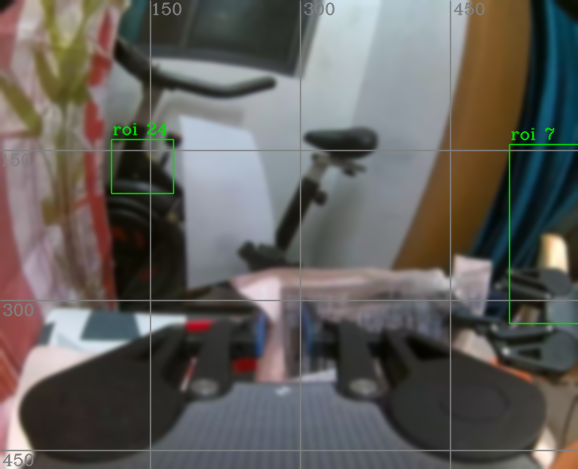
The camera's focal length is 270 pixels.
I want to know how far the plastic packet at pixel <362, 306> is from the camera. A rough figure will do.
17 centimeters
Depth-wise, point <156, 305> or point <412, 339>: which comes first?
point <412, 339>
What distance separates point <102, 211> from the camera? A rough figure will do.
60 centimeters
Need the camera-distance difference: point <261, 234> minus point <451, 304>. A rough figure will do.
70 centimeters
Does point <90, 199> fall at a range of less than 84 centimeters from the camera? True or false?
true
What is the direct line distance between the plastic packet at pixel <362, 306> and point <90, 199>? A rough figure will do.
63 centimeters
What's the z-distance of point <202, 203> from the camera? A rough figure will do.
77 centimeters
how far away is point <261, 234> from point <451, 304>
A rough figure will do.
75 centimeters
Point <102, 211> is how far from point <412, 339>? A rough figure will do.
75 centimeters
